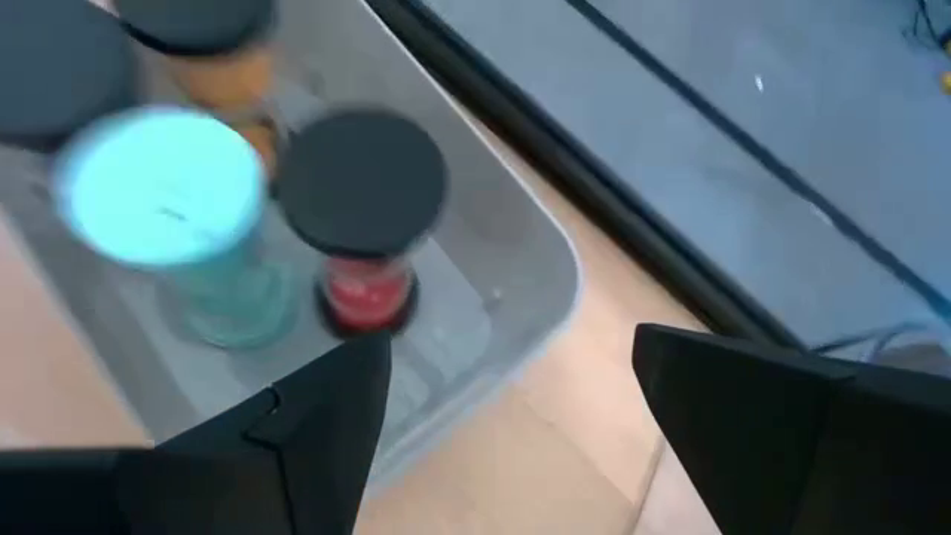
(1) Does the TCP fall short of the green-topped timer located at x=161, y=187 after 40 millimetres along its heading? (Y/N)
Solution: N
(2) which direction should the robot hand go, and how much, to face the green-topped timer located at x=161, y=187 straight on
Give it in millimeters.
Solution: left by 89, up by 32
